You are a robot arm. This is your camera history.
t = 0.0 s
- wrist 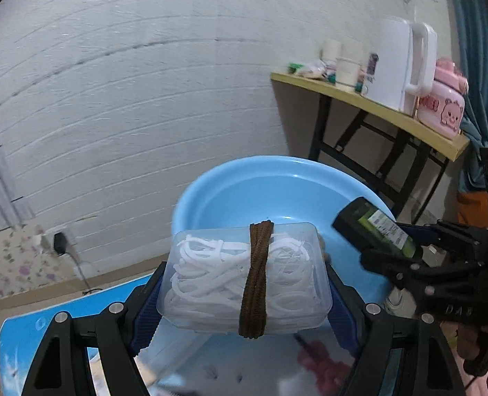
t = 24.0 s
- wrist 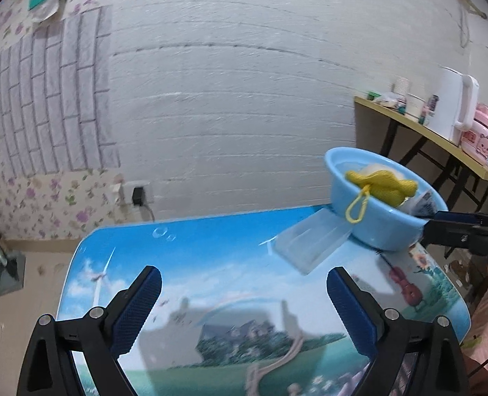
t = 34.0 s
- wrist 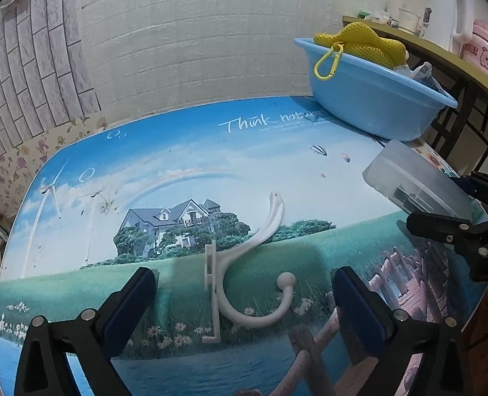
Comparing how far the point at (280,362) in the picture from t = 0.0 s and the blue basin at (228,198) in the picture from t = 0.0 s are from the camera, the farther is the blue basin at (228,198) in the picture from t = 0.0 s.
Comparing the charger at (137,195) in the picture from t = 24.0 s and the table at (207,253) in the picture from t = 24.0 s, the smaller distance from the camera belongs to the table.
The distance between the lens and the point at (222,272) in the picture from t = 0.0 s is 3.6 inches.
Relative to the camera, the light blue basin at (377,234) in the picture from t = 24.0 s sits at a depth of 10.3 inches.
